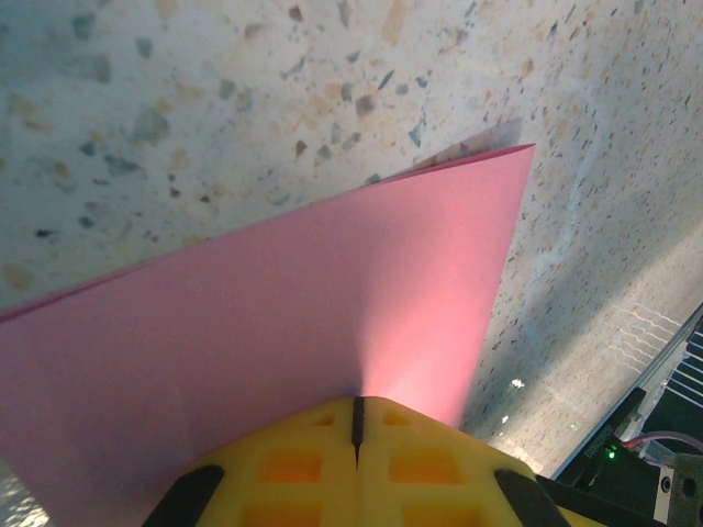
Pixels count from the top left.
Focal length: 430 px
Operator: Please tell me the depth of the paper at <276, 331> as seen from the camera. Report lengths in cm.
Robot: 6.8 centimeters.
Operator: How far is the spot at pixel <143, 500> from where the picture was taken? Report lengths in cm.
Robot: 6.6 centimeters.
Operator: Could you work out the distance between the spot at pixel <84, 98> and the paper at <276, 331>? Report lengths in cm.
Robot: 4.1 centimeters.
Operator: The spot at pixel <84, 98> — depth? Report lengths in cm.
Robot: 3.9 centimeters.
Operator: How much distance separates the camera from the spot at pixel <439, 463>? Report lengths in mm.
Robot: 69 millimeters.
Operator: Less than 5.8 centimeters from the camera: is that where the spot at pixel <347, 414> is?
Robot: No.
